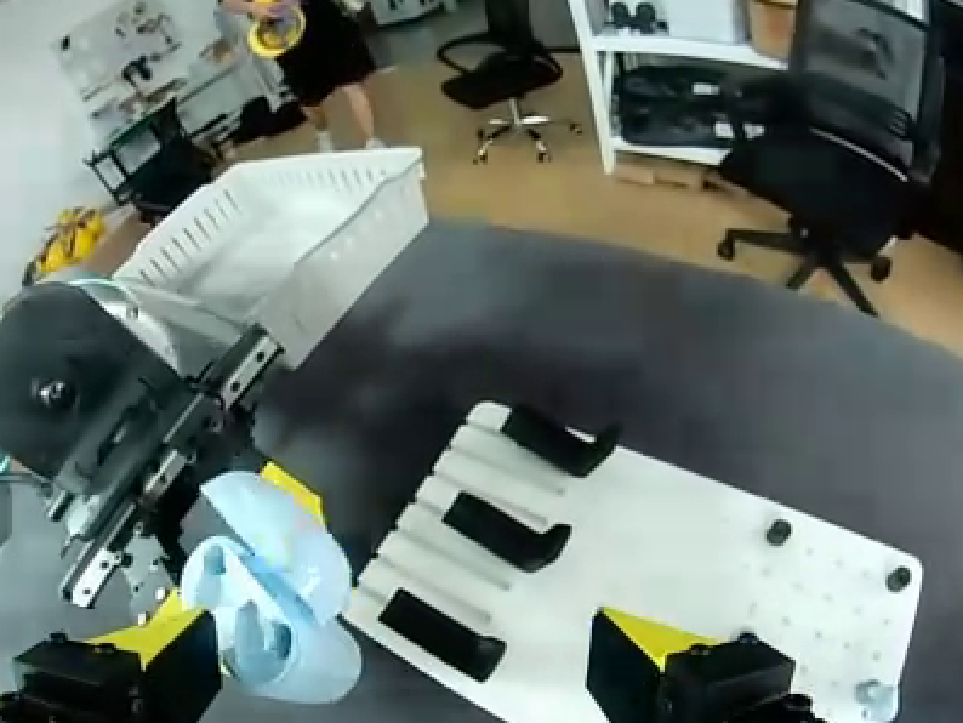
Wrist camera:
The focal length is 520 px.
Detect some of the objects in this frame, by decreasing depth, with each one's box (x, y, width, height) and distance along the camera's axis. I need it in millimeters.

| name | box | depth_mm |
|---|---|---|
| white metal shelf | [594, 32, 192, 38] | 1261 |
| white plastic basket | [116, 148, 313, 216] | 567 |
| black plastic part | [502, 405, 119, 73] | 279 |
| black plastic part | [444, 493, 128, 80] | 257 |
| black plastic part | [378, 590, 129, 92] | 213 |

